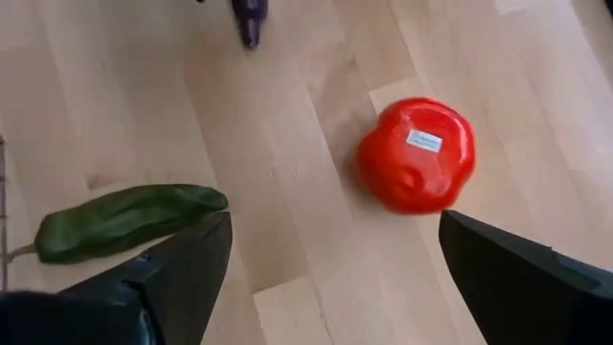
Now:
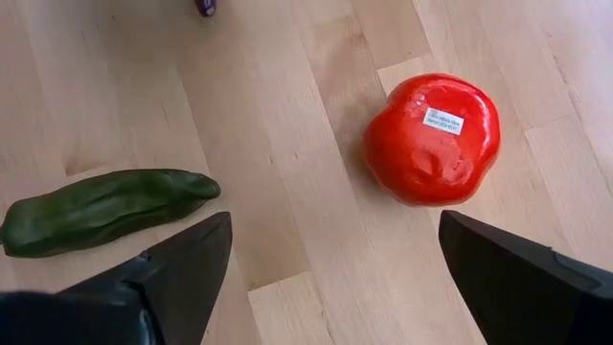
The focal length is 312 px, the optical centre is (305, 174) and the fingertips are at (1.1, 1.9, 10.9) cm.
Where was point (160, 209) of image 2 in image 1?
[174, 220]
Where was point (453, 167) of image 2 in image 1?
[433, 181]
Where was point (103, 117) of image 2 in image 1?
[122, 137]
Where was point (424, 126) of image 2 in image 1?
[408, 144]
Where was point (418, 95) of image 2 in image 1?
[402, 117]
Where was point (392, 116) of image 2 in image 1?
[380, 136]
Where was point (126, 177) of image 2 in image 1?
[144, 192]
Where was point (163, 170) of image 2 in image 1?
[176, 184]
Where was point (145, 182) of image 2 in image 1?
[160, 196]
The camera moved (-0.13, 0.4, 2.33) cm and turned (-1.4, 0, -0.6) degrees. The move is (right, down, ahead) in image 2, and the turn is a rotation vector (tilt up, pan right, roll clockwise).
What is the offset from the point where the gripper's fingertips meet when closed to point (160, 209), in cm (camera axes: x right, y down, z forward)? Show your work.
In image 1: (174, 220)
Lens distortion: small
Without the rotation = (174, 220) rotated by (1.4, 0, 0.6) degrees = (174, 211)
Shift in x = 174 - 160 = 14 px
Pixels from centre = 174 - 305 = -131 px
Depth = (focal length × move right - pixels from centre × move ahead) / shift = (312 × (-0.13) - (-131) × 2.33) / 14 = (-40.56 - (-305.23)) / 14 = 264.67 / 14 = 18.9 cm
Right of the camera = (x - centre x) × depth / focal length = (160 - 305) × 18.9 / 312 = -8.8 cm
Down from the camera = (y - centre y) × depth / focal length = (209 - 174) × 18.9 / 312 = 2.1 cm
From the fingertips = (right, down, depth) - fingertips = (-8.8, 2.1, 18.9) - (1.1, 1.9, 10.9) = (-9.9, 0.2, 8.0) cm
Between the fingers? no
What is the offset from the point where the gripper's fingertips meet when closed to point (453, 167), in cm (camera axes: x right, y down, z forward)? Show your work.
In image 1: (433, 181)
Lens distortion: small
Without the rotation = (433, 181) rotated by (1.4, 0, 0.6) degrees = (433, 175)
Shift in x = 433 - 453 = -20 px
Pixels from centre = 433 - 305 = 128 px
Depth = (focal length × move right - pixels from centre × move ahead) / shift = (312 × (-0.13) - 128 × 2.33) / (-20) = (-40.56 - 298.24) / (-20) = -338.8 / (-20) = 16.9 cm
Right of the camera = (x - centre x) × depth / focal length = (453 - 305) × 16.9 / 312 = 8.0 cm
Down from the camera = (y - centre y) × depth / focal length = (167 - 174) × 16.9 / 312 = -0.4 cm
From the fingertips = (right, down, depth) - fingertips = (8.0, -0.4, 16.9) - (1.1, 1.9, 10.9) = (6.9, -2.3, 6.0) cm
Between the fingers? no
